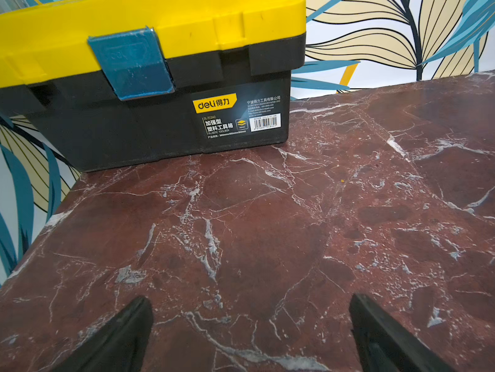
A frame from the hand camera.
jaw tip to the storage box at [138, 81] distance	23 cm
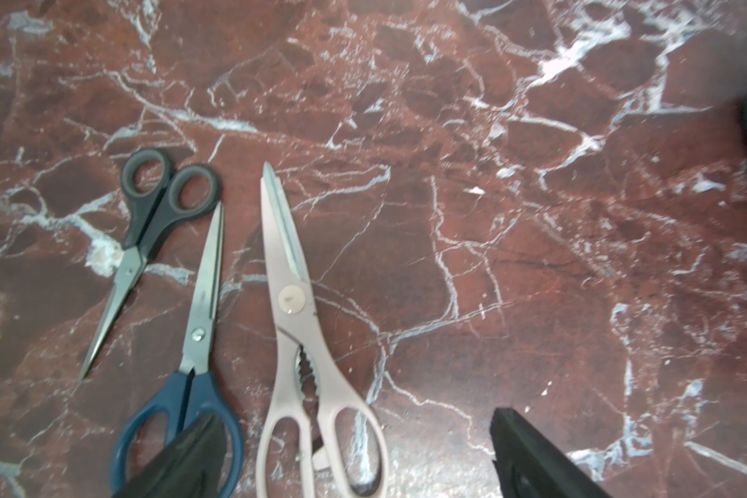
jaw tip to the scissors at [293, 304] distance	10 cm
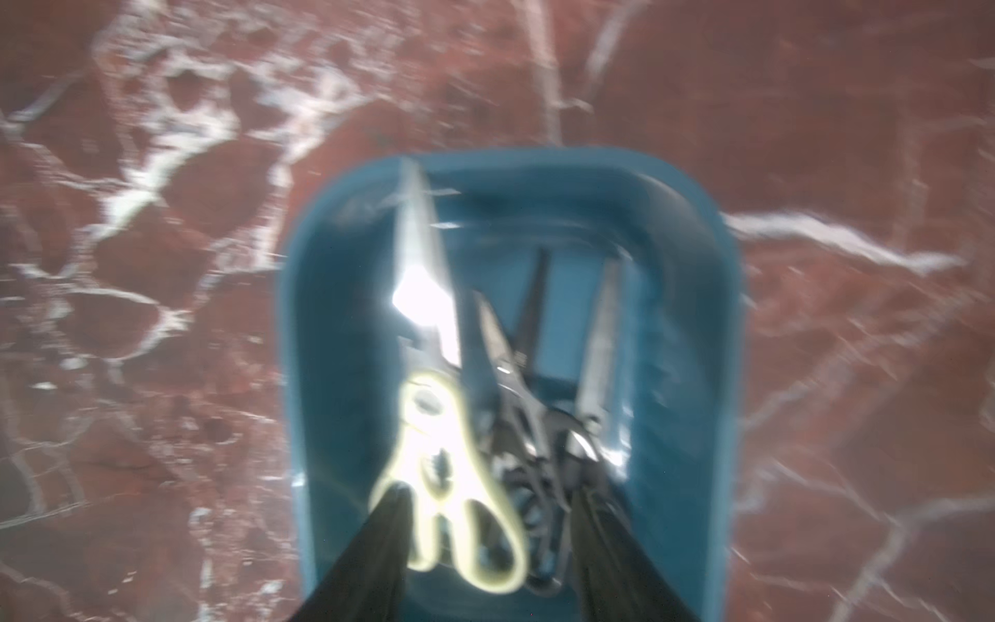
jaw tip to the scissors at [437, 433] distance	6 cm
